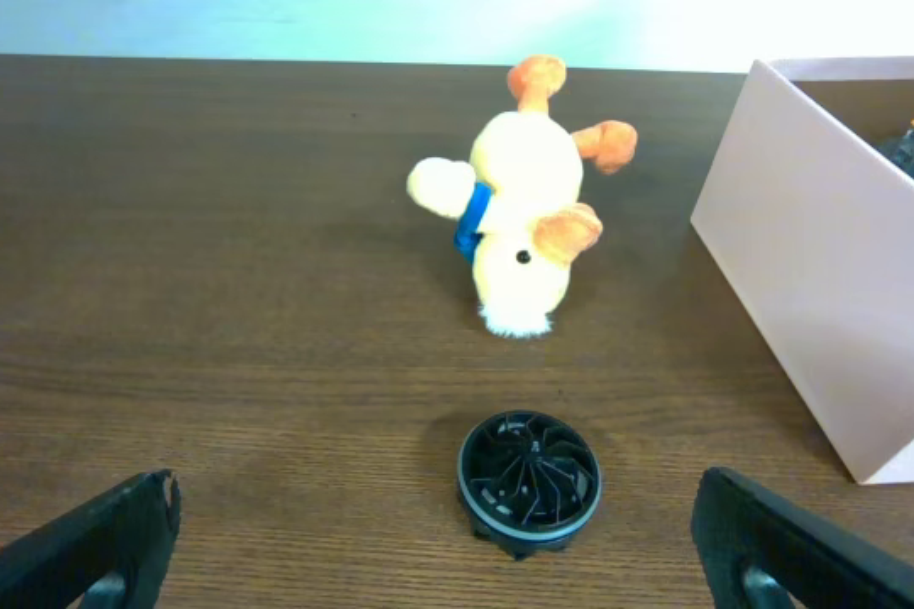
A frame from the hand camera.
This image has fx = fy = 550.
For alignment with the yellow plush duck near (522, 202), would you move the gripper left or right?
Right
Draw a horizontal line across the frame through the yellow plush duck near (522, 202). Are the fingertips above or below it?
Below
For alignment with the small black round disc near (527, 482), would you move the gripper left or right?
Right
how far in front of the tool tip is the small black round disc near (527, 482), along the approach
77 millimetres
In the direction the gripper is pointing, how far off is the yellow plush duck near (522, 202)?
194 millimetres
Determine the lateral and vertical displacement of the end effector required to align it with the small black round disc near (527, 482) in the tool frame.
Right 32 millimetres; down 71 millimetres
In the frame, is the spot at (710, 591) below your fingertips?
Yes
